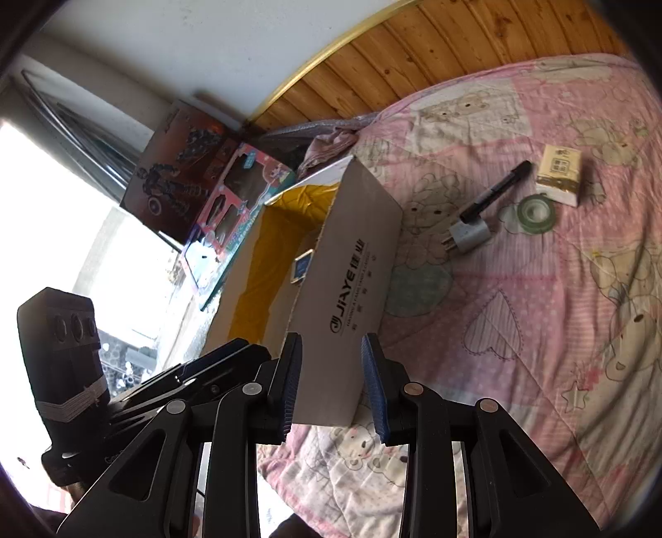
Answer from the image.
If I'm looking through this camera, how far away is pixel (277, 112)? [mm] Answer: 660 mm
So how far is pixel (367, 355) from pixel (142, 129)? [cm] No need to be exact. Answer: 107 cm
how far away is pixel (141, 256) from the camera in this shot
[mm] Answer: 3740 mm
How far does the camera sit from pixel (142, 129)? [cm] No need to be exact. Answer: 66 cm
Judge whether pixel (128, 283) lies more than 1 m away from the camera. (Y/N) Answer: Y
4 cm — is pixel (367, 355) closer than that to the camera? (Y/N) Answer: N
